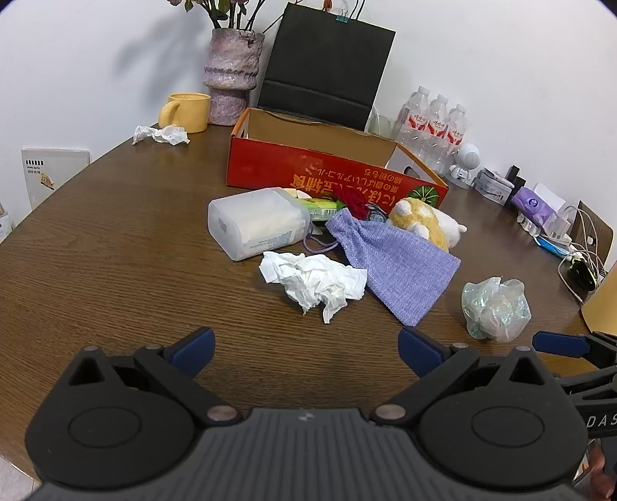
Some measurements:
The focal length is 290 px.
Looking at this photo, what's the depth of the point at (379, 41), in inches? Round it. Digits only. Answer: 19
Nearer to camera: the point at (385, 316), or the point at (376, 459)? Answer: point at (376, 459)
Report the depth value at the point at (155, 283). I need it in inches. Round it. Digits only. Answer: 9
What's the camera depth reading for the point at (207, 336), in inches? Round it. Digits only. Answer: 5
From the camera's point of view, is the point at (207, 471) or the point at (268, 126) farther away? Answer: point at (268, 126)
